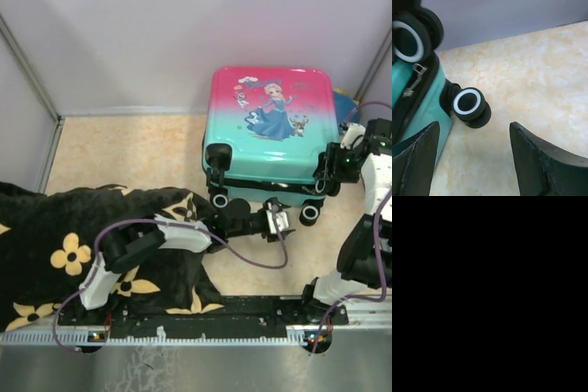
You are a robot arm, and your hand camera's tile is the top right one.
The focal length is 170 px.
- claw tip to the black wheel near (469, 104) distance: 11 cm
